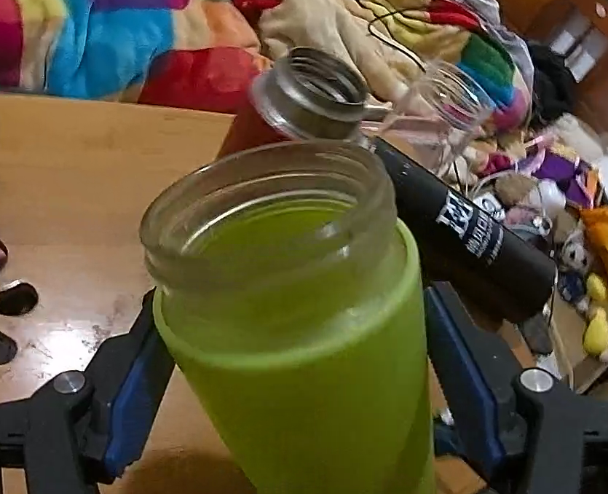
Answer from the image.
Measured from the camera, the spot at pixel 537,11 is 1155 millimetres away.
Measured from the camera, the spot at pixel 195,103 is 498 millimetres away.
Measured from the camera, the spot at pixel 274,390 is 81 millimetres away.
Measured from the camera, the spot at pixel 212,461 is 196 millimetres away.
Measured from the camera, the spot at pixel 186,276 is 74 millimetres away.
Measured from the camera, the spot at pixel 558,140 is 979 millimetres away.
